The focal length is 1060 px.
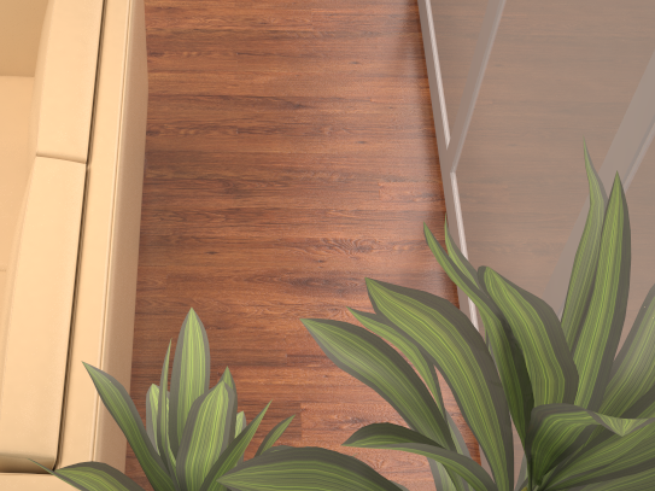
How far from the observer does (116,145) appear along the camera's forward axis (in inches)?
102

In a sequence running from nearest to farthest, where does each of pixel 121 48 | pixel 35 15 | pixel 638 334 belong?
pixel 638 334, pixel 121 48, pixel 35 15

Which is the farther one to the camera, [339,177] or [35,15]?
[339,177]

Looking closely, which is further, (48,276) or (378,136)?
(378,136)

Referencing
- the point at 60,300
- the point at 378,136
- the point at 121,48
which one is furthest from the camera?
the point at 378,136

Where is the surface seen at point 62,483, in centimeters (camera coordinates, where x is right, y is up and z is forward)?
(-51, -46, 200)

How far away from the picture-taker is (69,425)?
6.83 feet

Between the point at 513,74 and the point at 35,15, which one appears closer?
the point at 513,74

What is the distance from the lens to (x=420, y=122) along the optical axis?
3878 mm

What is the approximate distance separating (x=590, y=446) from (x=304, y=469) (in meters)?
0.27

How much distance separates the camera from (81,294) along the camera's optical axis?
90.1 inches

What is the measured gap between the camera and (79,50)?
2.73 m

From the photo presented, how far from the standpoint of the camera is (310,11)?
166 inches

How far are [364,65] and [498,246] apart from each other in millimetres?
1302

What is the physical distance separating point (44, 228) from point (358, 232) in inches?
54.7

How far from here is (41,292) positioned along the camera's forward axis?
2240 mm

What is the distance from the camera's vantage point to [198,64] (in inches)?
156

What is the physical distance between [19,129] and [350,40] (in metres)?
1.46

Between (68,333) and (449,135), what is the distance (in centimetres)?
180

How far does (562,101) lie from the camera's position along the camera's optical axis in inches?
98.4

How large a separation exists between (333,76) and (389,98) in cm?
22

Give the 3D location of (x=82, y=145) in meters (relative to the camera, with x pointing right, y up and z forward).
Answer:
(-0.58, 0.24, 2.54)

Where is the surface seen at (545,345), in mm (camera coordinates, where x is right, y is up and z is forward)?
(175, -82, 878)
